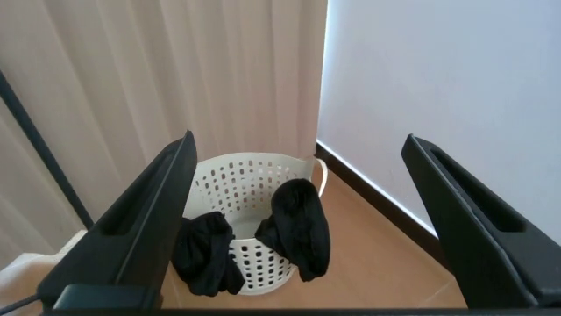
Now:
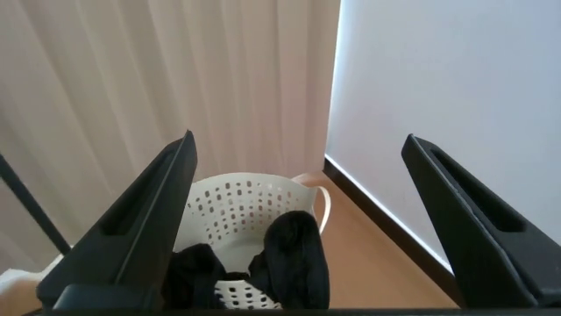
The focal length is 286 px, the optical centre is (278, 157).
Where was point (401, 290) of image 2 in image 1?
[391, 254]
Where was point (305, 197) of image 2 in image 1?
[303, 171]
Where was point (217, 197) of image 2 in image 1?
[222, 176]
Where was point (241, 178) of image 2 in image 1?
[243, 158]
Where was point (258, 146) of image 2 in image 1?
[255, 131]
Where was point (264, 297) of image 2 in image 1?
[272, 255]
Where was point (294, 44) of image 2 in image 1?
[287, 35]
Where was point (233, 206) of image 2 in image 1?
[236, 185]
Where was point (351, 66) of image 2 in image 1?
[339, 55]
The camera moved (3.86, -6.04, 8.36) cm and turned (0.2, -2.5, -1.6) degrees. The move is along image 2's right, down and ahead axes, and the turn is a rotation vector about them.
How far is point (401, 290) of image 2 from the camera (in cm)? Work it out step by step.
Same point in image 1: (391, 254)
Lens distortion: small
Corrected for the turn = (391, 254) rotated by (-0.2, 2.5, 1.6) degrees = (403, 260)
Disparity in y = 260 - 290 = -30 px
Pixels from centre = 260 - 157 = 103 px
Depth = (focal length * move down - pixels from centre * move ahead) / disparity = (286 * (-6.04) - 103 * 8.36) / (-30) = (-1727.44 - 861.08) / (-30) = -2588.52 / (-30) = 86.3 cm
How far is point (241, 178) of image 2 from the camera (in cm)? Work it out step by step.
Same point in image 1: (243, 158)
Lens distortion: small
Corrected for the turn = (243, 158) rotated by (-0.2, 2.5, 1.6) degrees = (256, 158)
Disparity in y = 158 - 178 = -20 px
Pixels from centre = 158 - 157 = 1 px
Depth = (focal length * move down - pixels from centre * move ahead) / disparity = (286 * (-6.04) - 1 * 8.36) / (-20) = (-1727.44 - 8.36) / (-20) = -1735.8 / (-20) = 86.8 cm
